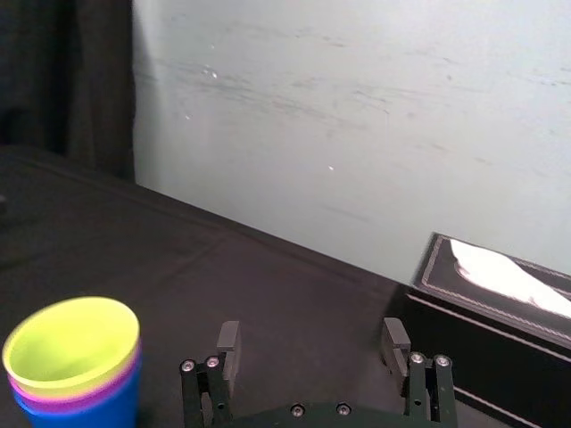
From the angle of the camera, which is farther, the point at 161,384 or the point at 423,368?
the point at 161,384

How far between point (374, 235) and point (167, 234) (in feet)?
1.385

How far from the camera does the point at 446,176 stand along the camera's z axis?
0.628 m

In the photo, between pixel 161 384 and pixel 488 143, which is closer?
pixel 161 384

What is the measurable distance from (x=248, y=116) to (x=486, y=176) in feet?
1.622

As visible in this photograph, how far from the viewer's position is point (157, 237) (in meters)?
0.489

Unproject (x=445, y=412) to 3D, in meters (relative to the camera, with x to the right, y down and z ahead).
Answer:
(0.059, 0.073, 0.131)

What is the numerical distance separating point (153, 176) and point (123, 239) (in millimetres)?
580

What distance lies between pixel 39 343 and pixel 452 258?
0.341m

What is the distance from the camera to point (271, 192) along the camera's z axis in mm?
824

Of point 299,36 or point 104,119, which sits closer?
point 299,36

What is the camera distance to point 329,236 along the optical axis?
2.583 ft

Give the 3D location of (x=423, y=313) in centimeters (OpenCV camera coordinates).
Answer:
(11.4, 8.0, 29.7)

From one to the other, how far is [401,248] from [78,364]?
61.0 centimetres

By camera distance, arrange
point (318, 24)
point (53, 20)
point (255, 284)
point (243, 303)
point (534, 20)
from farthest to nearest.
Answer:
point (53, 20) > point (318, 24) > point (534, 20) > point (255, 284) > point (243, 303)

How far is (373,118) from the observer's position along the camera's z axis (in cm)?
65.6

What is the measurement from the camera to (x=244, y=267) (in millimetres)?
453

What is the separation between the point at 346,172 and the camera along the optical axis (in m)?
0.717

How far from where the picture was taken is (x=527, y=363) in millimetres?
268

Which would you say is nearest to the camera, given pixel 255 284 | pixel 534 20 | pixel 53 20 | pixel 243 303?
pixel 243 303

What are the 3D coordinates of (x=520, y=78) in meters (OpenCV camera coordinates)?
(0.354, -0.217, 0.531)

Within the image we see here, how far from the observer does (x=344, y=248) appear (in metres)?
0.779

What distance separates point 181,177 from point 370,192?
0.523m
